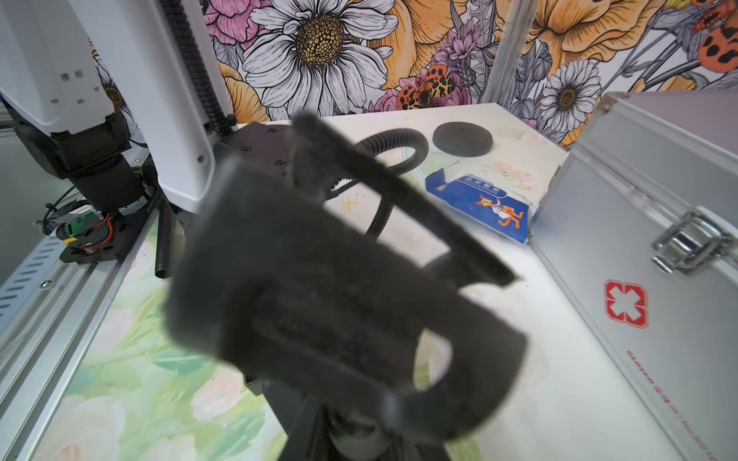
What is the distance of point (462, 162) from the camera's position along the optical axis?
0.46 m

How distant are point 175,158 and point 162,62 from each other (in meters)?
0.06

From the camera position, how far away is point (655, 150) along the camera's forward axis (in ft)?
0.61

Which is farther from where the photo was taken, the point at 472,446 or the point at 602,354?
the point at 602,354

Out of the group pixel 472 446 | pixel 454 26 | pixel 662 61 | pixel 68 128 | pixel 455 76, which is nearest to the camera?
pixel 472 446

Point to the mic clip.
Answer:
(340, 286)

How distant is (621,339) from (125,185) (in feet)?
1.86

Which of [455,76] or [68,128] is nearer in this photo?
[68,128]

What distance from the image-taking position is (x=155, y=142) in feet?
0.60

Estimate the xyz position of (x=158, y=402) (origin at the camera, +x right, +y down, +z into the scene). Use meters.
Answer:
(-0.169, 0.125, 0.214)

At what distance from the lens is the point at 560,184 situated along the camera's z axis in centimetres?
26.8

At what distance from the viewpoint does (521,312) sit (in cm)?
26.6

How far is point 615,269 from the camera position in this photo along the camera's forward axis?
220 millimetres

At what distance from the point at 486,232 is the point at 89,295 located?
18.69 inches

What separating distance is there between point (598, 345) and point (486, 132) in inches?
15.52

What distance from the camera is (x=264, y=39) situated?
522mm

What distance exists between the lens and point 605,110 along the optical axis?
219mm

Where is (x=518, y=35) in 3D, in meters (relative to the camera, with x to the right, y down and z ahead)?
(0.352, -0.433, 0.582)
